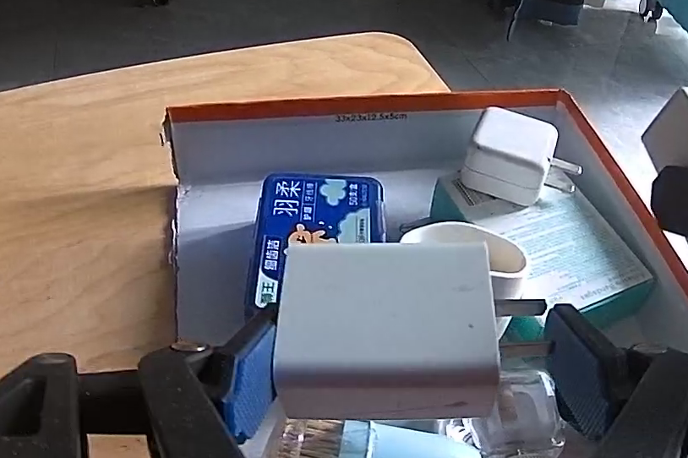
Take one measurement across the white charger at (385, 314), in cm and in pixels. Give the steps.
Actual size ~ 4.1 cm
Edges: (383, 244), (388, 421)
Size in the image = sqrt((388 - 383)**2 + (421 - 244)**2) = 177 px
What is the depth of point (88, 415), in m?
0.09
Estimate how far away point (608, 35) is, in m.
1.39
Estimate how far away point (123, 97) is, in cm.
38.7
